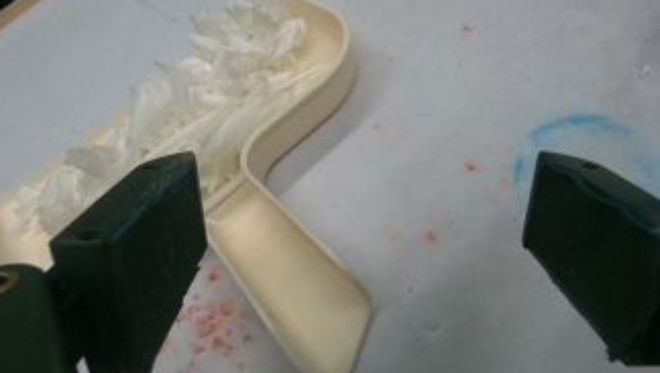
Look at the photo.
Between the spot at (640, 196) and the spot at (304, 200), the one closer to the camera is the spot at (640, 196).
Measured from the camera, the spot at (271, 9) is 7.9 inches away.
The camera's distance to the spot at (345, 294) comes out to 5.5 inches.
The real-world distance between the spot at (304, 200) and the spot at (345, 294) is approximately 1.6 inches.
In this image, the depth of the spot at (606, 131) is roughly 5.6 inches.
